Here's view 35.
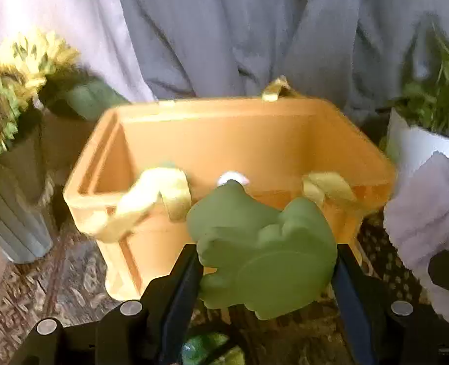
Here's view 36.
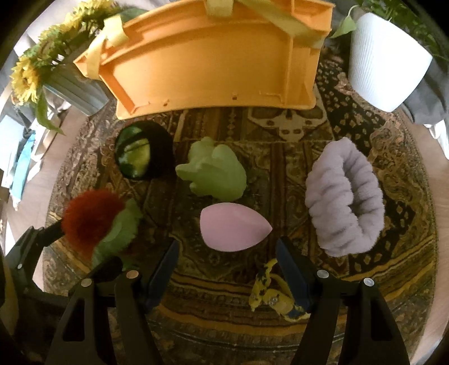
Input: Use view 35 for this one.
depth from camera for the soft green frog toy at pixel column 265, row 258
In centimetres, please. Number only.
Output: 9.6
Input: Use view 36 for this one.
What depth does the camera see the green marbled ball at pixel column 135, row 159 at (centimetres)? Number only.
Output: 13.7
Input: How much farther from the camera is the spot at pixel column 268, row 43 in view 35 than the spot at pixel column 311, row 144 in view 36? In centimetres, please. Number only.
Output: 21.1
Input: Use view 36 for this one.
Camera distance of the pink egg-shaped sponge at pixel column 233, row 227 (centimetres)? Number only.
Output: 12.0
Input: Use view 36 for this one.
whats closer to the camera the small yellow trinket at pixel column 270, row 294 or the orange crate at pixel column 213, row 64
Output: small yellow trinket
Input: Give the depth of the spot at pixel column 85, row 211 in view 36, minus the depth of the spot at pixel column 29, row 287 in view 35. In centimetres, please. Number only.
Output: -19.2
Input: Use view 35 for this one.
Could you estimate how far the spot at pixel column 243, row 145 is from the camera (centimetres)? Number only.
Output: 40.2
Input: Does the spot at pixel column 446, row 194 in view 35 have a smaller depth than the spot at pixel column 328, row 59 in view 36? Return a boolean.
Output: True
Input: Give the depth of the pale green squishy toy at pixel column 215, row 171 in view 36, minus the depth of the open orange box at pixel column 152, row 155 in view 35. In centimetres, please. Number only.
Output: -27.0
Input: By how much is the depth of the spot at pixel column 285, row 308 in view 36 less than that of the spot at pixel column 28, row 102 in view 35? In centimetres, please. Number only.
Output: 13.0
